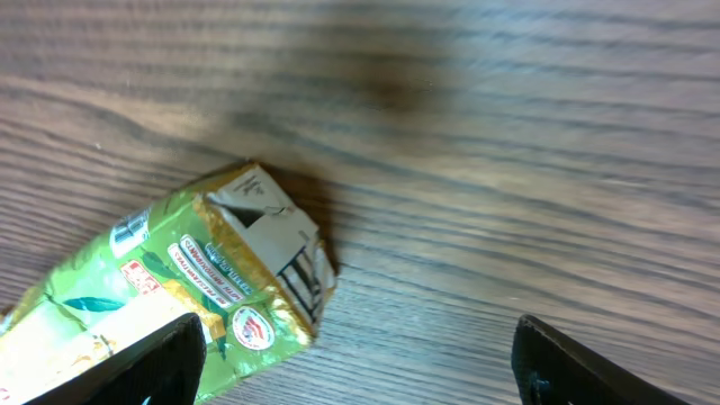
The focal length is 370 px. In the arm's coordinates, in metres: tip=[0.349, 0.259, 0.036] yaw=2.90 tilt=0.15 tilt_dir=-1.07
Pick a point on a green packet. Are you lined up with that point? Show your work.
Green packet: pixel (214, 254)
Going straight down, the gripper lands at: (368, 260)
Gap right in the picture ~ -0.039 m
Gap up in the picture ~ 0.017 m
Picture right, in the arm's axes = (cos(yaw), sin(yaw)) = (cos(2.90), sin(2.90)) = (-0.971, 0.239)
Picture up, in the arm's axes = (-sin(yaw), cos(yaw)) = (-0.239, -0.971)
Move = gap right * picture right + gap up * picture up = -0.039 * (-0.971, 0.239) + 0.017 * (-0.239, -0.971) = (0.034, -0.026) m
Goal = tip + move = (0.349, 0.259) + (0.034, -0.026) = (0.383, 0.233) m
Length of the move = sqrt(0.034**2 + (-0.026)**2) = 0.043 m
Lined up (within 0.02 m)? 0.043 >= 0.02, so no
